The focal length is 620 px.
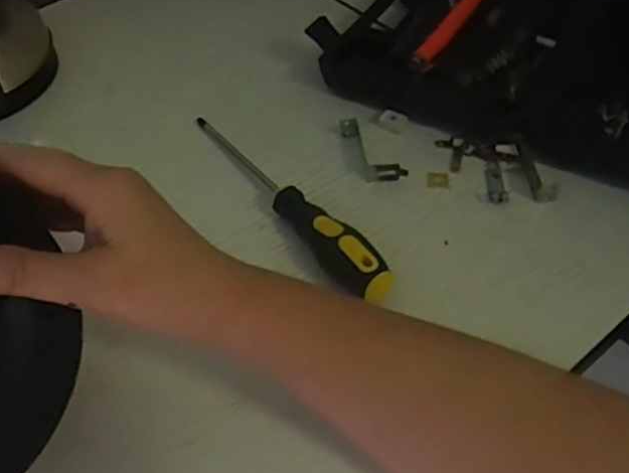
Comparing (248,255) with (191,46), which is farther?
(191,46)

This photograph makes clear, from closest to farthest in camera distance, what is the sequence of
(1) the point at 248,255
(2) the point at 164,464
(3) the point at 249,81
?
(2) the point at 164,464, (1) the point at 248,255, (3) the point at 249,81

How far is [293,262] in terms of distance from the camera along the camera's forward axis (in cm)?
40.9

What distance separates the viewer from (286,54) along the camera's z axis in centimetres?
55.0

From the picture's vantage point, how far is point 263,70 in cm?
53.6

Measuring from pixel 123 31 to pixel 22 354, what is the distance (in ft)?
1.401

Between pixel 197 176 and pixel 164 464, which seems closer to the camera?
pixel 164 464

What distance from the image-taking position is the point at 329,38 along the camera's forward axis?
50.9 centimetres

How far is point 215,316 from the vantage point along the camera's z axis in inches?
10.32

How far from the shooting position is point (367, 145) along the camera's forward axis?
0.468 m

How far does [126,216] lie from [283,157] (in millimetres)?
227

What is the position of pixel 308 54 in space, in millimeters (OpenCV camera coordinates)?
(-5, -161, 544)

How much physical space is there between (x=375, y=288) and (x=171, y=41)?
1.170 feet

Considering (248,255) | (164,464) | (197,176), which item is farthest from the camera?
(197,176)

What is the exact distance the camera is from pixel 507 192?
0.429m

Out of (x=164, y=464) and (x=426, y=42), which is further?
(x=426, y=42)

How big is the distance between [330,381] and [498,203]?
21.0cm

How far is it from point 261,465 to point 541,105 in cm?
32.5

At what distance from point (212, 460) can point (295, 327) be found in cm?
11.1

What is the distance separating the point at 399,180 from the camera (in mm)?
446

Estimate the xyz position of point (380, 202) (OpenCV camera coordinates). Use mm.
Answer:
(46, -24, 434)

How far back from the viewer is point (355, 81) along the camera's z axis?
50.2 cm

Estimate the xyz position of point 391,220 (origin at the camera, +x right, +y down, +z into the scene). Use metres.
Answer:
(0.052, -0.011, 0.423)
